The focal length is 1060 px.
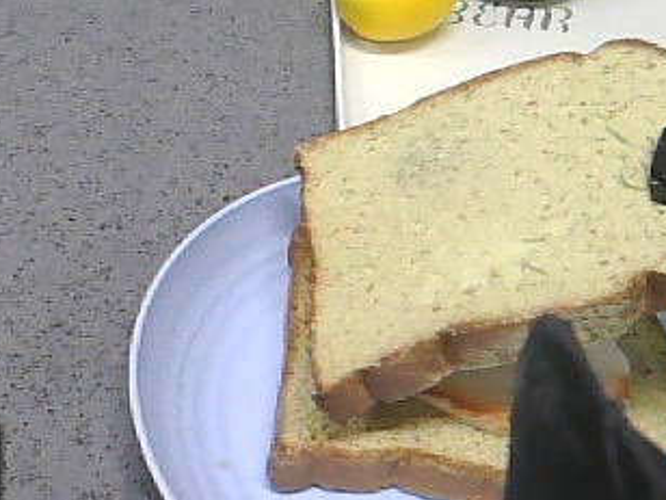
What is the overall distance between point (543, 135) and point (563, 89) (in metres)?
0.020

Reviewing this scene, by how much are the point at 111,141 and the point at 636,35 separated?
0.314 meters

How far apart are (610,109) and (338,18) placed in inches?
9.89

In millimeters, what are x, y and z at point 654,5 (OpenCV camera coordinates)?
(192, -147, 645)

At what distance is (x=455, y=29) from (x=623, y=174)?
288 mm

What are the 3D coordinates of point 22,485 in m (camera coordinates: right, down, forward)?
(-0.101, 0.077, 0.346)

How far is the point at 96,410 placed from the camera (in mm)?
372

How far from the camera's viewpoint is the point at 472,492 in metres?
0.352

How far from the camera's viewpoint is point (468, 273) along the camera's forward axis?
326 mm

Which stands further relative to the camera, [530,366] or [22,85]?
[22,85]

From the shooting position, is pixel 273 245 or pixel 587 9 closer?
pixel 273 245

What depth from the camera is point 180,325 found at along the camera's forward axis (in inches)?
15.03

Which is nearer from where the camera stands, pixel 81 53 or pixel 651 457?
pixel 651 457

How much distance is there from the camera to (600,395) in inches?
4.05

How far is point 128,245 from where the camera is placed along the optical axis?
1.431ft

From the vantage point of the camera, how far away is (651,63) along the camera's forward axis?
35.6cm

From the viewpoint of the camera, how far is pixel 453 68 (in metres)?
0.567

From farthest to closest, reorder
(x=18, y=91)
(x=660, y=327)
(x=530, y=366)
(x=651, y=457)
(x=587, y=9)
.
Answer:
(x=587, y=9) > (x=18, y=91) > (x=660, y=327) > (x=530, y=366) > (x=651, y=457)

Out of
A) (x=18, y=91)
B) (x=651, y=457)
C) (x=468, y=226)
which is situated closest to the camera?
(x=651, y=457)

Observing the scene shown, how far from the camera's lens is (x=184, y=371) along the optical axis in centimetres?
37.2

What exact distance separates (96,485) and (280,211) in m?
0.133

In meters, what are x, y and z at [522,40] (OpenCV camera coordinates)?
(0.106, -0.118, 0.597)

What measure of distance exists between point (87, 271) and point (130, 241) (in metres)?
0.025
